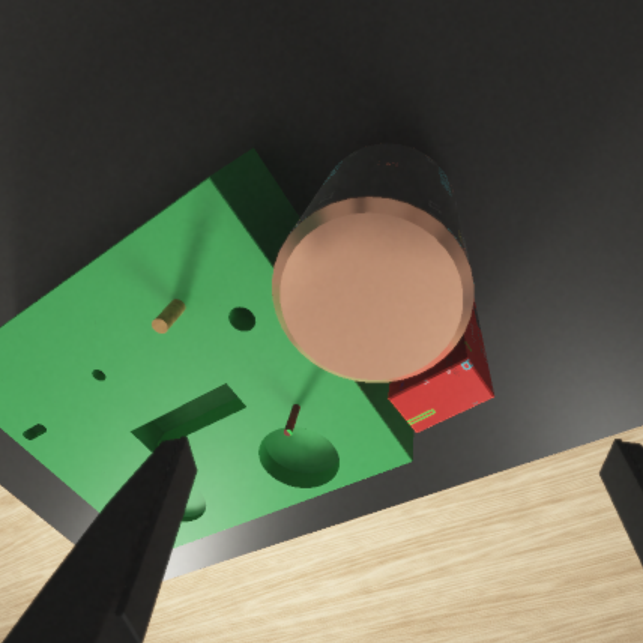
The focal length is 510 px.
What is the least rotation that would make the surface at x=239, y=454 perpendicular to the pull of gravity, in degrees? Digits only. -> 0
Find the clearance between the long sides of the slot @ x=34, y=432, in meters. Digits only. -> 0.007
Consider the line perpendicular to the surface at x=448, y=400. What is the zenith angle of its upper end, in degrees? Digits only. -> 0
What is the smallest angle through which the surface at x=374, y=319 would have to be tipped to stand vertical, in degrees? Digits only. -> 90
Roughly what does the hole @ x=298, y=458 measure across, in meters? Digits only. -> 0.047
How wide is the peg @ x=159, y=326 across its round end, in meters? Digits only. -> 0.007
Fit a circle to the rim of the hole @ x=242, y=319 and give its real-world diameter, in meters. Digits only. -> 0.013
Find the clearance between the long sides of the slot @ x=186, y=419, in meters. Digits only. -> 0.018
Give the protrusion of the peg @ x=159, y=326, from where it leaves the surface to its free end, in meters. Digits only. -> 0.020
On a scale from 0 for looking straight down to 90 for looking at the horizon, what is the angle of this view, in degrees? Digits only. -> 30
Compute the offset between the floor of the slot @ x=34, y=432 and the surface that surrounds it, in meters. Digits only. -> 0.007
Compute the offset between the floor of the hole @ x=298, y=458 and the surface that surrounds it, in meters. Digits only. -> 0.012
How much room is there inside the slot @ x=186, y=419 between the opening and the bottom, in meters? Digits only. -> 0.018
